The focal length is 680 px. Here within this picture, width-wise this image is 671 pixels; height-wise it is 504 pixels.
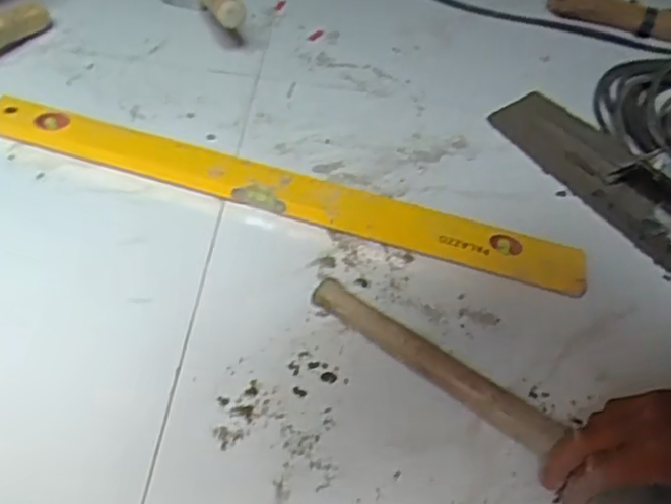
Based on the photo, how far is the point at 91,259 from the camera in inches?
22.32

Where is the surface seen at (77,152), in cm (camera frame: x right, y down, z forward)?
(-25.2, -9.6, 64.6)

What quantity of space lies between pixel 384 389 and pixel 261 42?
20.31 inches

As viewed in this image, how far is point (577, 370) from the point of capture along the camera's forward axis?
0.569 m

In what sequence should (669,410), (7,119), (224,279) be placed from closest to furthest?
(669,410) < (224,279) < (7,119)

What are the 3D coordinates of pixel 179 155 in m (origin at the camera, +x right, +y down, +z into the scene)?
(-0.152, -0.093, 0.649)

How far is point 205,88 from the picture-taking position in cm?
80.2

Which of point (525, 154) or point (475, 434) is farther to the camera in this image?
point (525, 154)

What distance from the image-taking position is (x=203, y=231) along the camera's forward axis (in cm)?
63.1

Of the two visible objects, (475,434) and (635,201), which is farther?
(635,201)

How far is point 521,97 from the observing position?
2.815 feet

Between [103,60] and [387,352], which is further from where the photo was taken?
[103,60]

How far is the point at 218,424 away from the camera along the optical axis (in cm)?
49.0

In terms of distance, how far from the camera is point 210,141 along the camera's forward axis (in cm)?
71.6

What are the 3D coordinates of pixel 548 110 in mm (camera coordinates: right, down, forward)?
(257, -172, 828)

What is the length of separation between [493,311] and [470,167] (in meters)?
0.206

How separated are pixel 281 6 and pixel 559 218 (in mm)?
509

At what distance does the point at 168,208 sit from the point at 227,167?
7.0 cm

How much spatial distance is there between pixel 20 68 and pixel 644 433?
0.717 metres

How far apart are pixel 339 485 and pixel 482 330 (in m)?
0.189

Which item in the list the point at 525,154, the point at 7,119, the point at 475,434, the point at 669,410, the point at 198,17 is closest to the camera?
the point at 669,410

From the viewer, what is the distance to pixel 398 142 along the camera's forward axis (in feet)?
2.453

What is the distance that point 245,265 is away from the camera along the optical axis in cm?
59.9
